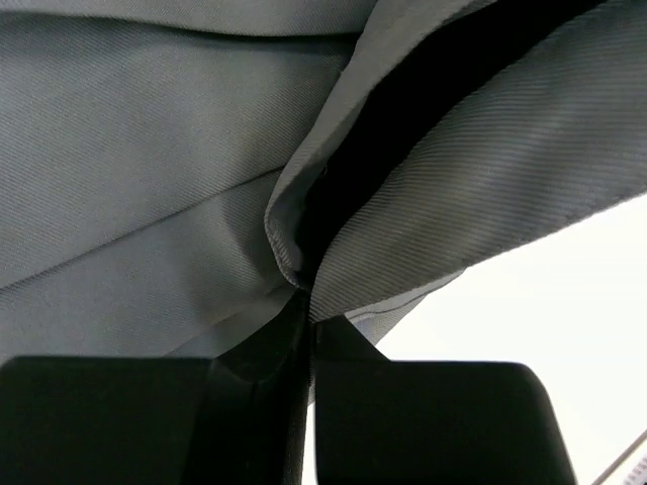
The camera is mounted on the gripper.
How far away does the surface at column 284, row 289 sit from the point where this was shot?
6.5 inches
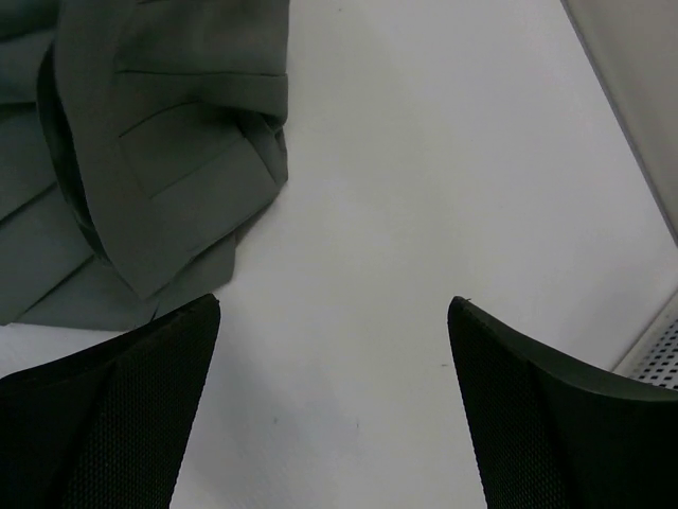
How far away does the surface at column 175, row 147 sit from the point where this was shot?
10.6 inches
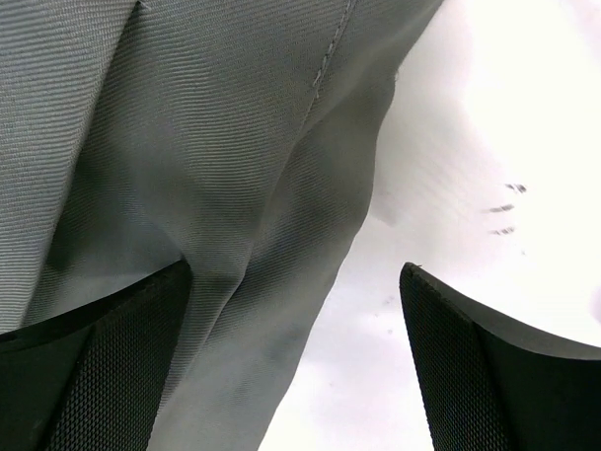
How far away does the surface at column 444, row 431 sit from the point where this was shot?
3.9 inches
